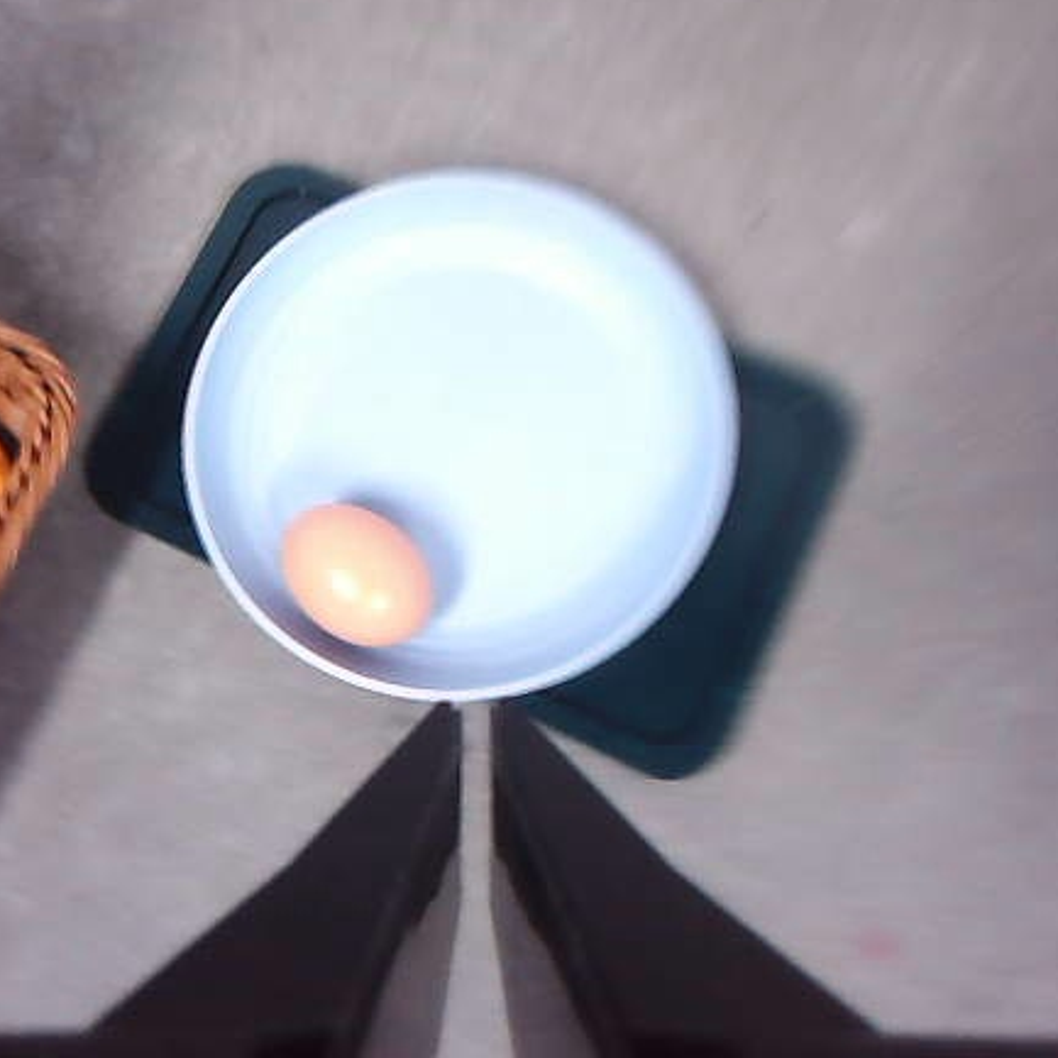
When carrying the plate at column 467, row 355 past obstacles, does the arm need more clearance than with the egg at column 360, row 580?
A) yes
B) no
A) yes
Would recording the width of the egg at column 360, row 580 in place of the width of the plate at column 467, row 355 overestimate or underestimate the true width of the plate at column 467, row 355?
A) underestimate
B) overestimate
A) underestimate
